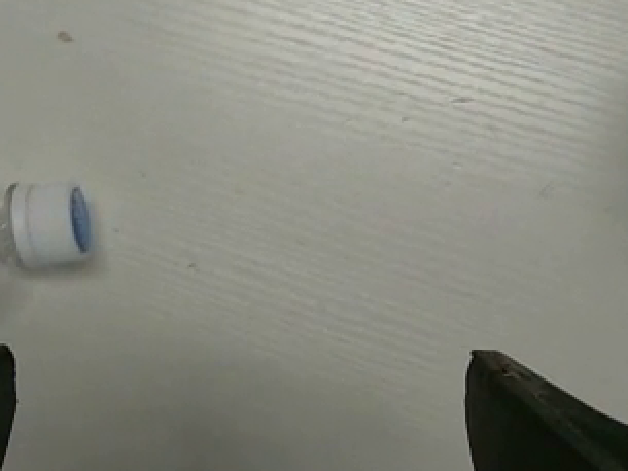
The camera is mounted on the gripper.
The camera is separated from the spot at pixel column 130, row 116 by 12.7 inches.
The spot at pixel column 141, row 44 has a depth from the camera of 12.6 inches.
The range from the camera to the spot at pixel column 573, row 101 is 12.7 inches.
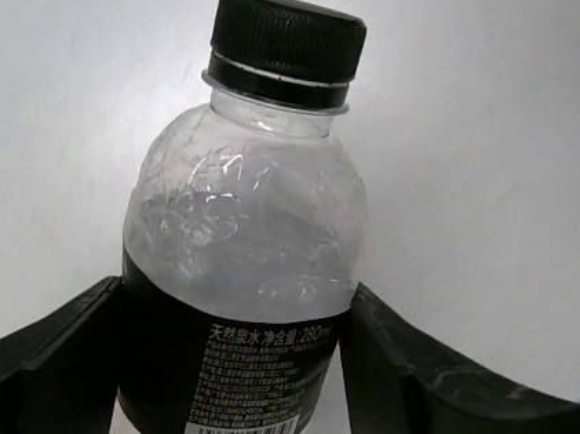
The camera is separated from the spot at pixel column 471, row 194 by 10.7 inches.
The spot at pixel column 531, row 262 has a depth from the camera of 10.9 inches.
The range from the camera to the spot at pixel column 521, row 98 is 10.6 inches.
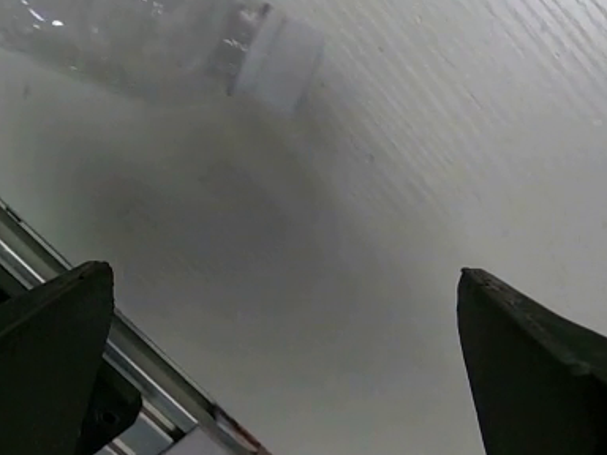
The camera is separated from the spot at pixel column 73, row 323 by 4.0 inches.
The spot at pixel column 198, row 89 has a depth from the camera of 9.4 inches.
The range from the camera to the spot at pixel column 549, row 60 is 8.7 inches.
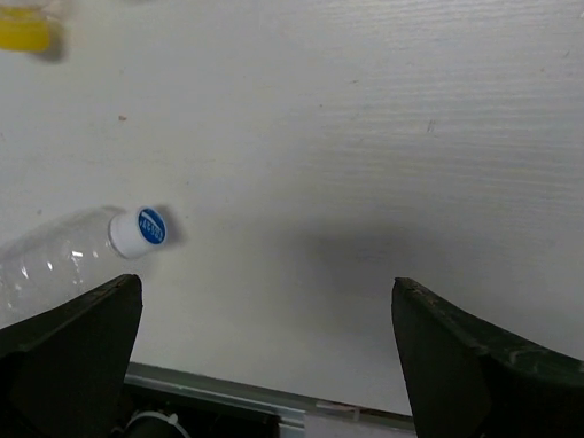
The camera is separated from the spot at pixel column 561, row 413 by 2.3 inches.
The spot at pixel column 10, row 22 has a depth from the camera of 10.6 inches.
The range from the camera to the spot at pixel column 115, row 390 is 4.9 inches.
